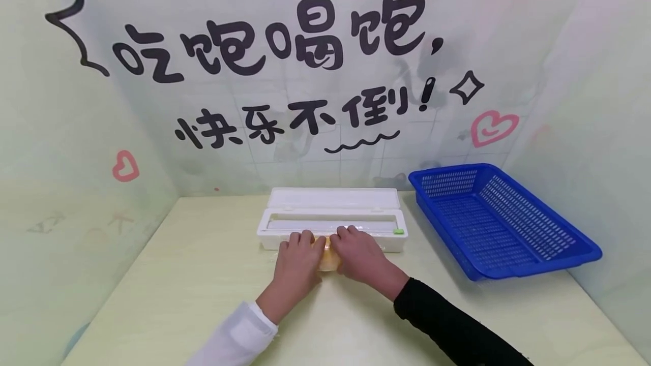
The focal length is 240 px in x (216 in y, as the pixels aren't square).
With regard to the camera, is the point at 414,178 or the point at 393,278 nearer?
the point at 393,278

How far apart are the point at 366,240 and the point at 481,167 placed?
1.517 ft

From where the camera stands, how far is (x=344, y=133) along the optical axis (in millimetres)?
622

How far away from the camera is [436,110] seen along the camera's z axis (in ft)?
1.94

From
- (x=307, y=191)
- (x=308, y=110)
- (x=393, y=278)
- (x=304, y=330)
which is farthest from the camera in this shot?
(x=307, y=191)

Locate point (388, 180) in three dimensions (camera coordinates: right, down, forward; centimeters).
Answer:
(16.8, -0.2, 75.3)

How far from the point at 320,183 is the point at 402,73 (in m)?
0.39

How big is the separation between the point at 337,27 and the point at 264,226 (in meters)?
0.48

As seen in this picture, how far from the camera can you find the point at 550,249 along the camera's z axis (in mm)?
542

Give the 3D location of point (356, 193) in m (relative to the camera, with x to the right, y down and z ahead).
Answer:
(0.056, 0.035, 0.634)

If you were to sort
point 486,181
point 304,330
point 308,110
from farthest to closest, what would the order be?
point 486,181
point 308,110
point 304,330

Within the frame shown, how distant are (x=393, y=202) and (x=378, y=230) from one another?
0.10m

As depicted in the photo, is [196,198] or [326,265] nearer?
[326,265]

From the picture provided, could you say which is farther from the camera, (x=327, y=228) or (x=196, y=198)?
(x=196, y=198)

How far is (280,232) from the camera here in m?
0.56

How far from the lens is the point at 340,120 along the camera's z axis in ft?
1.95

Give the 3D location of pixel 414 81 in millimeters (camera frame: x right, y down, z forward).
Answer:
(179, -246, 543)

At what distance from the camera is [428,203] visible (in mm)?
596

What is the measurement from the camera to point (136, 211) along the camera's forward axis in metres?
0.60

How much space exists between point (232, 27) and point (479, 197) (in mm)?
772

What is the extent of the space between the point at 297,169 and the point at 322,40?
1.173 feet

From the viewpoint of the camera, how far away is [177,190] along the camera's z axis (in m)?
0.73

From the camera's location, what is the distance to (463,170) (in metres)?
0.70
